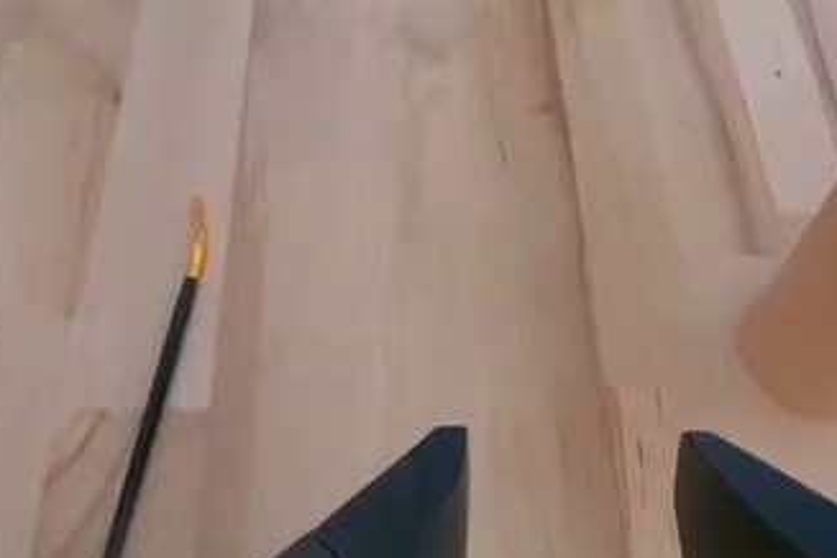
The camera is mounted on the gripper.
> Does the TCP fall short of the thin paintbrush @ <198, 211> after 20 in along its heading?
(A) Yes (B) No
B
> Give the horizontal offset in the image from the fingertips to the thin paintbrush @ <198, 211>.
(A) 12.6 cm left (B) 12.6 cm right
A
